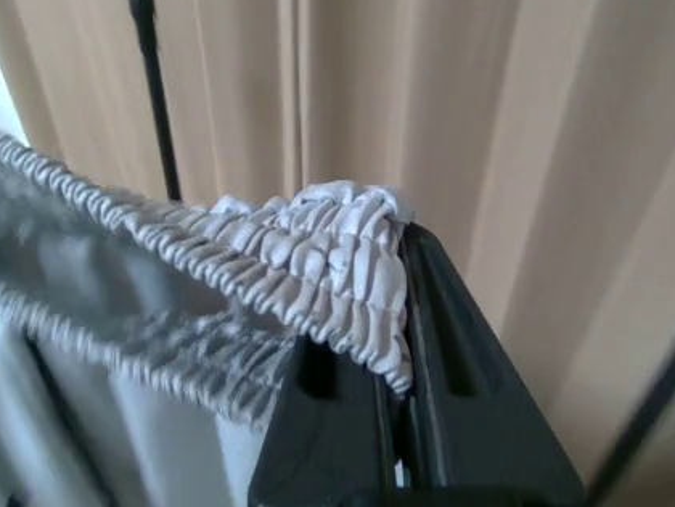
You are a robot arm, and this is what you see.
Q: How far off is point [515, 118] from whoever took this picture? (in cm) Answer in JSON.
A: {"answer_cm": 61.5}
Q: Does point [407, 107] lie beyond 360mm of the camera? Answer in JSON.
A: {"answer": true}
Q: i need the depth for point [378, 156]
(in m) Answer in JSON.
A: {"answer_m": 0.770}
